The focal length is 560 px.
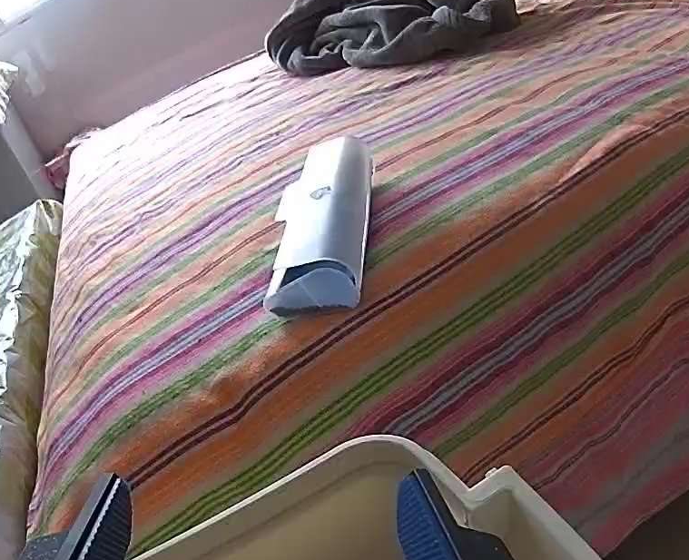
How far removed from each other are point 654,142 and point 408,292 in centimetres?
23.4

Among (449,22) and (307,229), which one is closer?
(307,229)

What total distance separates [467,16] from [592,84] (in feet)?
0.875

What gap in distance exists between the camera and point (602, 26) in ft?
2.117

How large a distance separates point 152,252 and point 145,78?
7.775ft

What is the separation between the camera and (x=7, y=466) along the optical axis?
30.8cm

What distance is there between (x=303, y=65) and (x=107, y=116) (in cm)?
195.3

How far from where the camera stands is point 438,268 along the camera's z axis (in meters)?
0.304

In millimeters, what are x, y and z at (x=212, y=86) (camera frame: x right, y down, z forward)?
(-275, -432, 1157)

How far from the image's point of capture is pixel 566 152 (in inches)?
14.40

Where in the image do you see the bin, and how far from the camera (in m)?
(303, 482), 0.204 m

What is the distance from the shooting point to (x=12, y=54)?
2126 mm

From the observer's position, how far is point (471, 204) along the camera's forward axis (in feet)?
1.105

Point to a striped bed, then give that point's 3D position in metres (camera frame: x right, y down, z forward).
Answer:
(575, 210), at (0.144, -0.046, 0.326)

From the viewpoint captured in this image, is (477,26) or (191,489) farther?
(477,26)

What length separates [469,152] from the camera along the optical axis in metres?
0.402

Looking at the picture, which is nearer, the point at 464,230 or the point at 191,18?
the point at 464,230

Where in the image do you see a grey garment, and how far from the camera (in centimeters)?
[385, 14], 74.4 centimeters

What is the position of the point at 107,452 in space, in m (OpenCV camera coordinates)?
(-0.123, 0.089, 0.263)

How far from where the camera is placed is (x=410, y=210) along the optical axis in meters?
0.351
